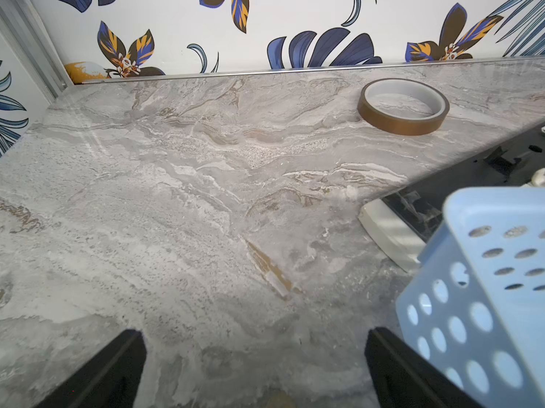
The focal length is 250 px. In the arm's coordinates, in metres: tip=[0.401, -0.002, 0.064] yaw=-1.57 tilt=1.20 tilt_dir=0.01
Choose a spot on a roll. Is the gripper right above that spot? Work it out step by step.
Roll: pixel (396, 125)
Going straight down, the gripper lands at: (260, 375)
Error right in the image ≈ 0.150 m
Error up in the image ≈ 0.210 m
Image right, in the arm's axes = (cos(yaw), sin(yaw)) = (cos(-1.57), sin(-1.57)) = (0.001, -1.000)
Image up, in the arm's axes = (-sin(yaw), cos(yaw)) = (1.000, 0.001)
Move = error right × image right + error up × image up = 0.150 × (0.001, -1.000) + 0.210 × (1.000, 0.001) = (0.210, -0.150) m
New position = tip + move = (0.401, -0.002) + (0.210, -0.150) = (0.611, -0.152) m
Length of the move = √(0.210² + (-0.150)²) = 0.258 m
Lined up (within 0.02 m)? 0.258 ≥ 0.02, so no
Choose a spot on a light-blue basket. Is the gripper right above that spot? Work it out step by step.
Light-blue basket: pixel (537, 345)
Going straight down, the gripper lands at: (260, 375)
Error right in the image ≈ 0.156 m
Error up in the image ≈ 0.011 m
Image right, in the arm's axes = (cos(yaw), sin(yaw)) = (cos(-1.57), sin(-1.57)) = (0.001, -1.000)
Image up, in the arm's axes = (-sin(yaw), cos(yaw)) = (1.000, 0.001)
Move = error right × image right + error up × image up = 0.156 × (0.001, -1.000) + 0.011 × (1.000, 0.001) = (0.011, -0.156) m
New position = tip + move = (0.401, -0.002) + (0.011, -0.156) = (0.412, -0.158) m
Length of the move = √(0.011² + (-0.156)²) = 0.156 m
Lined up (within 0.02 m)? 0.156 ≥ 0.02, so no
